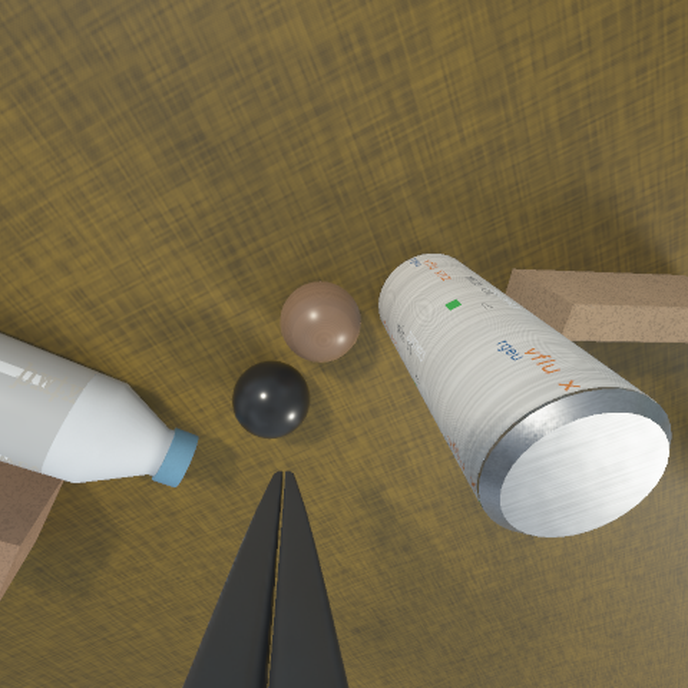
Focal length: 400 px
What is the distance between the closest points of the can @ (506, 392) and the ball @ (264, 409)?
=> Approx. 2.0 inches
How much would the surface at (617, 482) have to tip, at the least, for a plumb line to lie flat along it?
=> Approx. 90°
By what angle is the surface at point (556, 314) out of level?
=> Approx. 90°
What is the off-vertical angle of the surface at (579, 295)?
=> Approx. 0°
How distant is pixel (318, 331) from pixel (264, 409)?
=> Approx. 2.0 inches
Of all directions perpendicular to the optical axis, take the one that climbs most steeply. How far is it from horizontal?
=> Approx. 29°
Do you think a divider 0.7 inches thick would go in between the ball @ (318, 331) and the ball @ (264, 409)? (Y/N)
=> N
